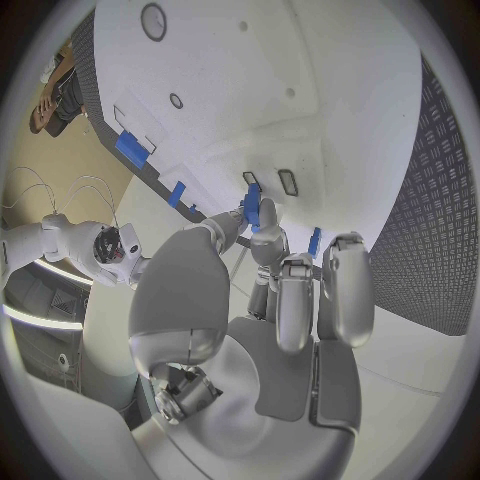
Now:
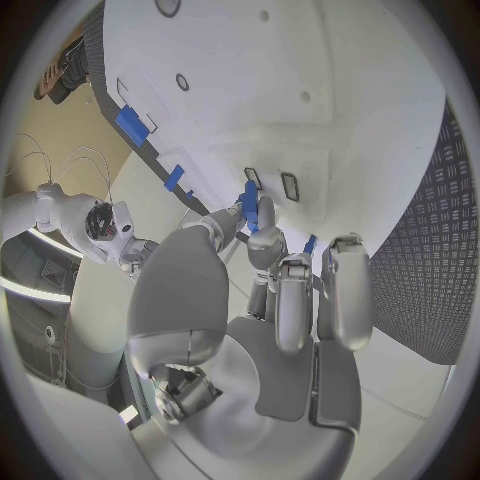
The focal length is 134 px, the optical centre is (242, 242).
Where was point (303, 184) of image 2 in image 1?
[300, 177]
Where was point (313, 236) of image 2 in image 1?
[317, 228]
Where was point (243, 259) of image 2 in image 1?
[252, 266]
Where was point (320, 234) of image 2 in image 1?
[324, 225]
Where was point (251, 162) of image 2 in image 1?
[248, 166]
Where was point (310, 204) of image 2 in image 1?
[310, 196]
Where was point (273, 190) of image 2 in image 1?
[272, 189]
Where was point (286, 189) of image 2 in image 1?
[285, 186]
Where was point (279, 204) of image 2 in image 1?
[280, 202]
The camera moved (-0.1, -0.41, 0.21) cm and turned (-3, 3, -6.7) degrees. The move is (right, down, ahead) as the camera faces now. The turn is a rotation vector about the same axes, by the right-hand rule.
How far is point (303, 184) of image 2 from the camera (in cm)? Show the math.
In image 1: (300, 177)
Lens distortion: too large to triangulate
Depth by eye ≈ 8.1 cm
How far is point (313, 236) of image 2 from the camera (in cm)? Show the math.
In image 1: (317, 228)
Lens distortion: too large to triangulate
Depth by eye ≈ 12.6 cm
